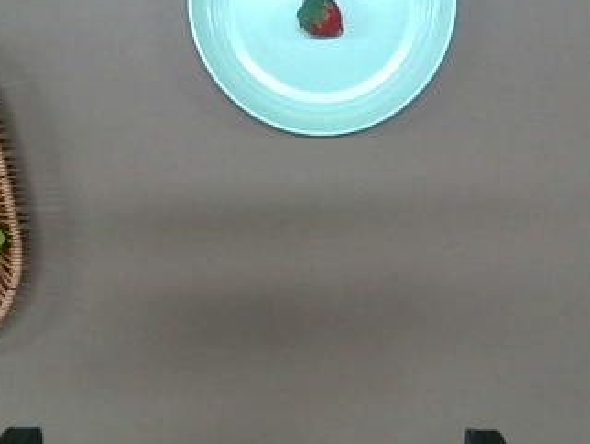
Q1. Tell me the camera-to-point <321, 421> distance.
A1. 625 millimetres.

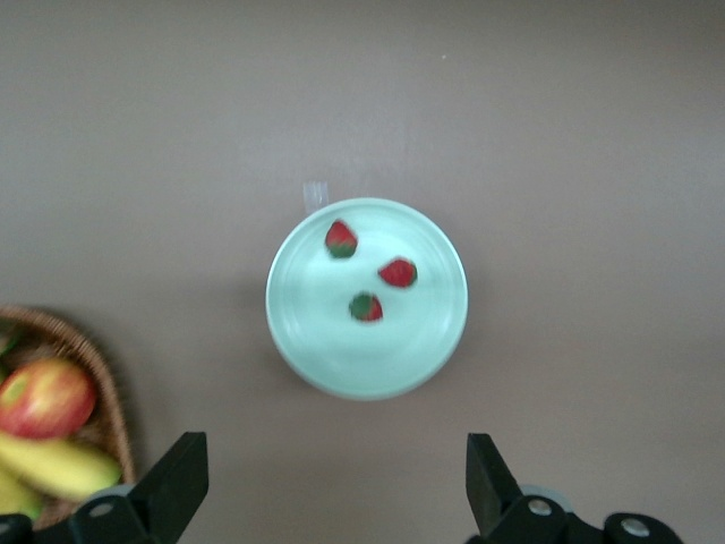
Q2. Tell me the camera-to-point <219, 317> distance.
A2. 450 millimetres.

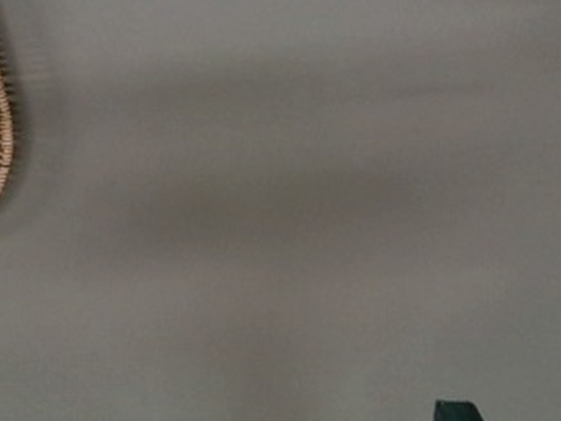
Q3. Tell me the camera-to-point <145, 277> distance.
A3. 641 millimetres.

